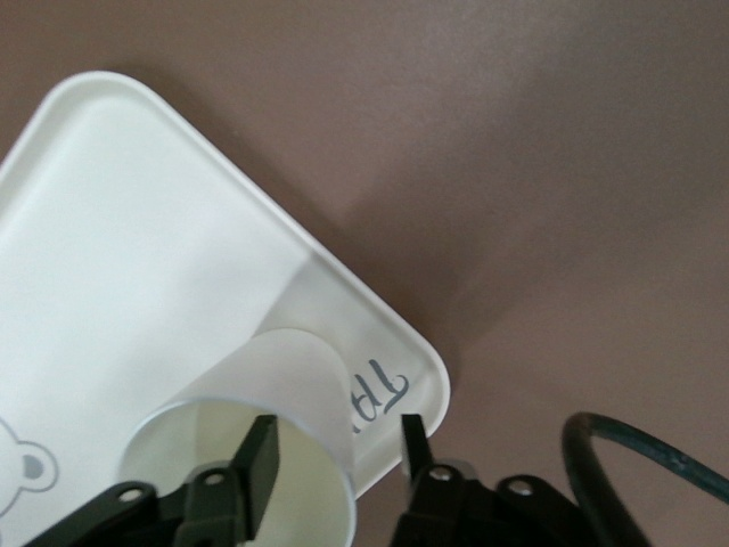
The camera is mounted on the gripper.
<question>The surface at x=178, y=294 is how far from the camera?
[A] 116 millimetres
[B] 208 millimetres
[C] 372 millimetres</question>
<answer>[B] 208 millimetres</answer>
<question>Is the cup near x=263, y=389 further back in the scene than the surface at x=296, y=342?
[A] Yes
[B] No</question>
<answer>[B] No</answer>
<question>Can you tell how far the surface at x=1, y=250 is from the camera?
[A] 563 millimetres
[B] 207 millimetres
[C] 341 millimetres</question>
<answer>[B] 207 millimetres</answer>
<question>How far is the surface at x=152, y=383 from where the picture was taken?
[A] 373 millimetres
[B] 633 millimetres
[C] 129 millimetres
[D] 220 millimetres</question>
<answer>[D] 220 millimetres</answer>
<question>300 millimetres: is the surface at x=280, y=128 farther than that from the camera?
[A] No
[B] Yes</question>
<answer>[A] No</answer>
